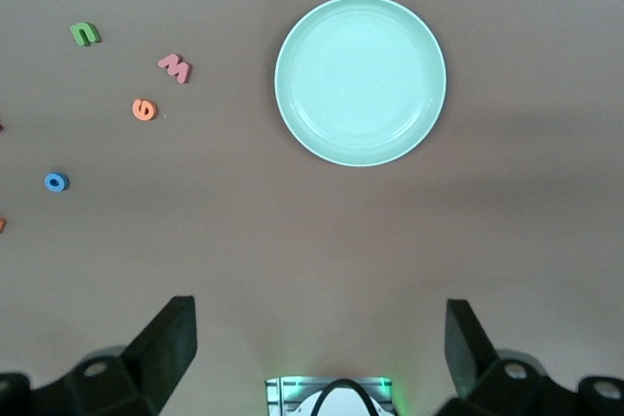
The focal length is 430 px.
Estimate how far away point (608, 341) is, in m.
0.644
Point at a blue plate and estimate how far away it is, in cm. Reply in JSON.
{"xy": [361, 75], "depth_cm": 51.0}
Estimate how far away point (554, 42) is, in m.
0.505
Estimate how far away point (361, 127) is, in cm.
53.0
